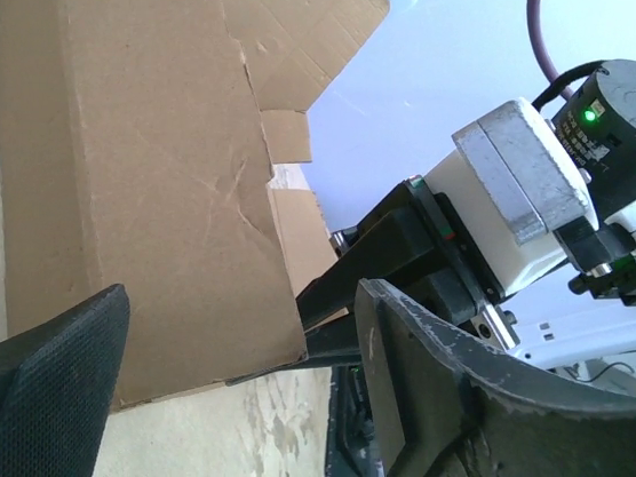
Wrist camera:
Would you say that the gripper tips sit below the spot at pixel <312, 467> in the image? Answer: no
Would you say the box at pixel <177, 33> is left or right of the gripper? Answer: left
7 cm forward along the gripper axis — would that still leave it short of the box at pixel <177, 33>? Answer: yes
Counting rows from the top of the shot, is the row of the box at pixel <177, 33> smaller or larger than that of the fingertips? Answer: smaller
